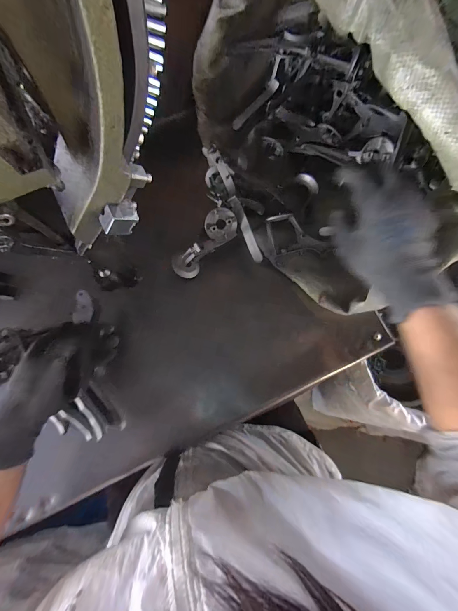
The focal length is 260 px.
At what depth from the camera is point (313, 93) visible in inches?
17.03

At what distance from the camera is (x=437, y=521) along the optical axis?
16.2cm

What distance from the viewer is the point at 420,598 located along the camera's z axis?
14.0 centimetres

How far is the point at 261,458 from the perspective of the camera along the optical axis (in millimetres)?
345

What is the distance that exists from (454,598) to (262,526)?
11.5cm

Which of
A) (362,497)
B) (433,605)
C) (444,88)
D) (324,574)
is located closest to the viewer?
(433,605)

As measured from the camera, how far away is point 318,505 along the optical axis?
203 millimetres

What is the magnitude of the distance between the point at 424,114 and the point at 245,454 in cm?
41.7

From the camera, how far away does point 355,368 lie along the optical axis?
54.7 centimetres

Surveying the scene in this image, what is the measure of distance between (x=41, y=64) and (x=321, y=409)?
81.5 centimetres

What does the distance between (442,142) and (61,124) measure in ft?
1.011

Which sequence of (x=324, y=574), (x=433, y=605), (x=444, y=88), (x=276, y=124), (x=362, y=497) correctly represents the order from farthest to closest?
(x=276, y=124)
(x=444, y=88)
(x=362, y=497)
(x=324, y=574)
(x=433, y=605)

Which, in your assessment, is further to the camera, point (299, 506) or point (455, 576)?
point (299, 506)

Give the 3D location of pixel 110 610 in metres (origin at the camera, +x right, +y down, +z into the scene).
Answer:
(-0.074, 0.191, 0.163)

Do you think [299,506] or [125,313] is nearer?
[299,506]

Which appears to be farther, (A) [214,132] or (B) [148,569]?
(A) [214,132]

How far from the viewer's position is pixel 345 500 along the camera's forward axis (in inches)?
7.73

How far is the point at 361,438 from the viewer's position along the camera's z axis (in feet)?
3.652

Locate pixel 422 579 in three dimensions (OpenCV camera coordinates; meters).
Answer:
(0.108, 0.153, 0.145)

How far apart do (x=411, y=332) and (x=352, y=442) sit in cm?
109.1

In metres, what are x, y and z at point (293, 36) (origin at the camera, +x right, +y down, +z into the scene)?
(0.097, -0.400, 0.388)

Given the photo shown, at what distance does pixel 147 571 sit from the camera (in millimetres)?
174

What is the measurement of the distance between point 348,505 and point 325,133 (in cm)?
44.1
